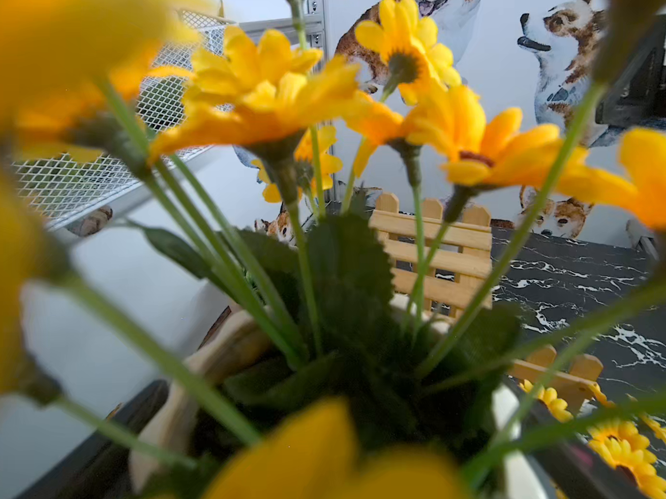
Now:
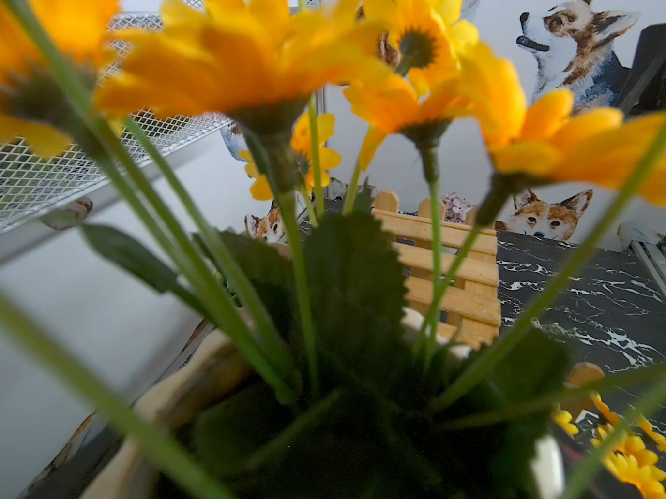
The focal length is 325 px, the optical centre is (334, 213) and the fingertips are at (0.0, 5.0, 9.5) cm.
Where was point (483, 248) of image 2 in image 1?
[478, 244]
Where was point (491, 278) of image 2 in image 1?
[484, 272]
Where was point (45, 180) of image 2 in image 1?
[73, 190]
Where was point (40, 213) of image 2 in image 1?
[69, 220]
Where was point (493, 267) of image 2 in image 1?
[487, 262]
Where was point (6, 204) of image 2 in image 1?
[41, 212]
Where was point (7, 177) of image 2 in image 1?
[42, 188]
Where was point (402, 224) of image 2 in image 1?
[401, 223]
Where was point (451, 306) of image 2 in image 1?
[446, 298]
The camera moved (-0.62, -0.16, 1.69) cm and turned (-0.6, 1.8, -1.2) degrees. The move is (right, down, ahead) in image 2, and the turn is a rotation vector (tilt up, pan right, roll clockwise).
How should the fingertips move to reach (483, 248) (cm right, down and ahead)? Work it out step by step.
Same point in image 1: (478, 244)
Lens distortion: small
With the camera's turn undone = (478, 244) rotated by (0.6, -1.8, 1.2) degrees = (465, 243)
Disparity in x = 465 - 483 = -18 px
Pixels from centre = 465 - 334 = 131 px
Depth = (focal length * move right - pixels from centre * move ahead) / disparity = (325 * (-0.62) - 131 * 1.69) / (-18) = (-201.5 - 221.39) / (-18) = -422.89 / (-18) = 23.5 cm
Right of the camera = (x - centre x) * depth / focal length = (483 - 334) * 23.5 / 325 = 10.8 cm
Down from the camera = (y - centre y) * depth / focal length = (248 - 213) * 23.5 / 325 = 2.5 cm
From the fingertips = (right, down, depth) - fingertips = (10.8, 2.5, 23.5) - (0.0, 5.0, 9.5) = (10.8, -2.5, 14.0) cm
Would the fingertips close on that exact spot? no
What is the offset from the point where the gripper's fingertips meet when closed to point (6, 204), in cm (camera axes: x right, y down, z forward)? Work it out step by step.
Same point in image 1: (41, 212)
Lens distortion: small
With the camera's turn undone = (41, 212) rotated by (0.6, -1.8, 1.2) degrees = (22, 202)
Disparity in x = 22 - 6 = 16 px
Pixels from centre = 22 - 334 = -312 px
Depth = (focal length * move right - pixels from centre * move ahead) / disparity = (325 * (-0.62) - (-312) * 1.69) / 16 = (-201.5 - (-527.28)) / 16 = 325.78 / 16 = 20.4 cm
Right of the camera = (x - centre x) * depth / focal length = (6 - 334) * 20.4 / 325 = -20.6 cm
Down from the camera = (y - centre y) * depth / focal length = (204 - 213) * 20.4 / 325 = -0.6 cm
From the fingertips = (right, down, depth) - fingertips = (-20.6, -0.6, 20.4) - (0.0, 5.0, 9.5) = (-20.6, -5.6, 10.9) cm
Would the fingertips close on that exact spot? no
